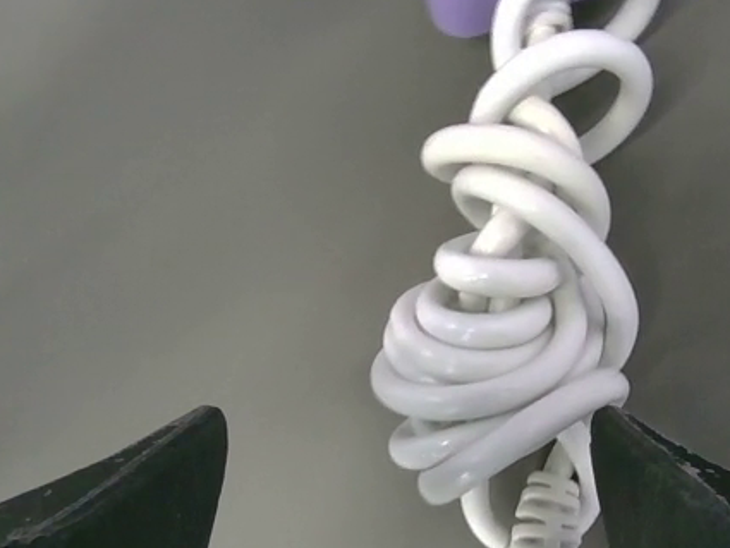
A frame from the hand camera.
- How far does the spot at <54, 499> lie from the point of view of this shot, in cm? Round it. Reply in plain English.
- The distance between the lens and the spot at <54, 499> is 9 cm.
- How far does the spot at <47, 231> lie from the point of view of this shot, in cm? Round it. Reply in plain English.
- The distance between the lens and the spot at <47, 231> is 25 cm.
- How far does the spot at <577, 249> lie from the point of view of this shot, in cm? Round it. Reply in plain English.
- The distance between the lens and the spot at <577, 249> is 14 cm.
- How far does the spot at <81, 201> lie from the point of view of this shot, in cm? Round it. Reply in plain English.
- The distance between the lens and the spot at <81, 201> is 25 cm.
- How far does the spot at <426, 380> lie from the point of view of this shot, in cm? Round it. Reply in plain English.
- The distance between the lens and the spot at <426, 380> is 14 cm.
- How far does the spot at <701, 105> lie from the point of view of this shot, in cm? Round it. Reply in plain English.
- The distance between the lens and the spot at <701, 105> is 16 cm.
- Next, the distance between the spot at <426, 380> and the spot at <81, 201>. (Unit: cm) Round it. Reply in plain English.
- The Euclidean distance from the spot at <426, 380> to the spot at <81, 201> measures 16 cm.
